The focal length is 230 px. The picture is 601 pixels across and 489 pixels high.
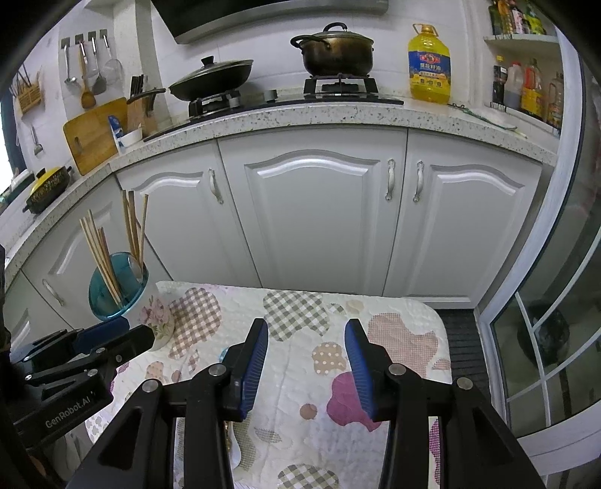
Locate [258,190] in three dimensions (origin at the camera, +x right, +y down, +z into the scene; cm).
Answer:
(-11.6, -19.8, 57.2)

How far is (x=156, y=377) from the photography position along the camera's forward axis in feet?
0.94

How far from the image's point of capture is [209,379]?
0.07m

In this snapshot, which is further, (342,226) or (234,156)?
(342,226)

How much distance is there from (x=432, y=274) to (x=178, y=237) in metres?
0.89

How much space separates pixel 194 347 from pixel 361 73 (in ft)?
2.63

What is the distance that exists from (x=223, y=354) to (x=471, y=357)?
0.93m

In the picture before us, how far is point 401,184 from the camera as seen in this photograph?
1.619ft

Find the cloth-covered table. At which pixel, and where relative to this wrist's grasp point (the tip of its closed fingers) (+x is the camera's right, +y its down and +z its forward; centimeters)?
(421, 320), offset (18.0, 4.5, 18.7)

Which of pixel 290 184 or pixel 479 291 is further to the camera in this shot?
pixel 479 291

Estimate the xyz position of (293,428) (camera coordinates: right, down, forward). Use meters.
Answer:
(-0.012, 0.196, 0.233)

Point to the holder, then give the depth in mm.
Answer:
(113, 290), 293 mm

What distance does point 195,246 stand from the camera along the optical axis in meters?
0.76

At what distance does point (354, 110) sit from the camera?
372mm

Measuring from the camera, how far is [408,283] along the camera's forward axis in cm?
73.6

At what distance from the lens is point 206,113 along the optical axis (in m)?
0.62

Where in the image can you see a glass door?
(556, 339)

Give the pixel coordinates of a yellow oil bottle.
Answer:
(430, 64)

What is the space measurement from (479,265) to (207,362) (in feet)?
2.69

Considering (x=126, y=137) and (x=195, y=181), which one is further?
(x=126, y=137)

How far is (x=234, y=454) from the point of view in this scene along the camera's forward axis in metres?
0.20
